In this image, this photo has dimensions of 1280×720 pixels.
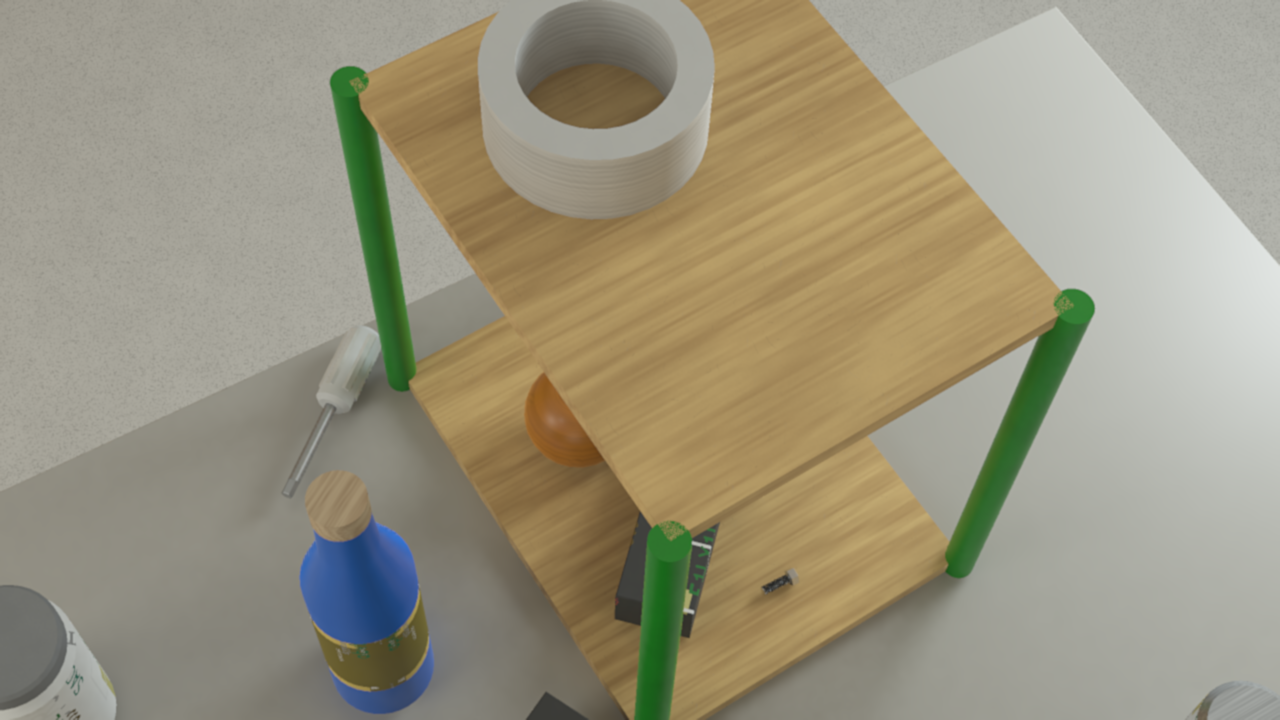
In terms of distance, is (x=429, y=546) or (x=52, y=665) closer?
(x=52, y=665)

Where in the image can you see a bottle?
[364,599]

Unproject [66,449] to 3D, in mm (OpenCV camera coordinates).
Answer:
(-684, 107, 2180)

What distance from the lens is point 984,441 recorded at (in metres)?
1.157

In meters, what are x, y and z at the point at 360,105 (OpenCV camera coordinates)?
(-0.138, -0.126, 0.906)

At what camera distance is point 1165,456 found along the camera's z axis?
1155mm

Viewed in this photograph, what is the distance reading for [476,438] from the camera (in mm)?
1136

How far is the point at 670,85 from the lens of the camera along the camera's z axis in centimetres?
88.6

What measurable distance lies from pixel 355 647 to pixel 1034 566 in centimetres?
42.0

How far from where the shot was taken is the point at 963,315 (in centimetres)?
84.5

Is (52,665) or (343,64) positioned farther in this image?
(343,64)

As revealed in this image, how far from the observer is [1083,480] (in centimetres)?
114.6

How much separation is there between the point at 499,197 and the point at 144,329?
1496mm

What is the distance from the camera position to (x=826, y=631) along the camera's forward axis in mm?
1080

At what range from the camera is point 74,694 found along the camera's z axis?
97.7cm

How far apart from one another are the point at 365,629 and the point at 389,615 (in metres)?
0.014

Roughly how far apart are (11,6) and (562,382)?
193.9 centimetres

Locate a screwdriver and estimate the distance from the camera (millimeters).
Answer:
(338, 391), 1136 millimeters

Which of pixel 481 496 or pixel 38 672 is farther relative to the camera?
pixel 481 496
